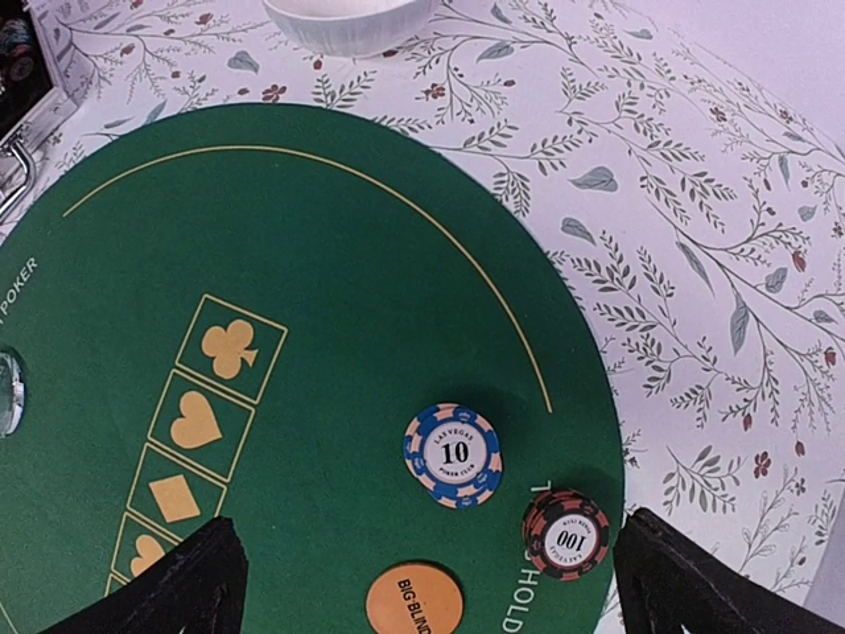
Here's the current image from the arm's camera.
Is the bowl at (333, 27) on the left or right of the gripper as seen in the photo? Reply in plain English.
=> That's left.
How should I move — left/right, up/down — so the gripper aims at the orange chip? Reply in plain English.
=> I'd say 0.2 inches left and 4.9 inches down.
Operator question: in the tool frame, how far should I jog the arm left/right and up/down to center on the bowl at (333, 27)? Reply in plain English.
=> Go 2.0 inches left and 5.5 inches up.
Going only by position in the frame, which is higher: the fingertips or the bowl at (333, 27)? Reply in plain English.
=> The bowl at (333, 27) is higher in the frame.
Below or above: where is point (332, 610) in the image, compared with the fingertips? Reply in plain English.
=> Point (332, 610) appears below the fingertips in the image.
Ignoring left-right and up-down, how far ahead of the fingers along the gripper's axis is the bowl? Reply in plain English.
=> About 7.6 inches, forward only.
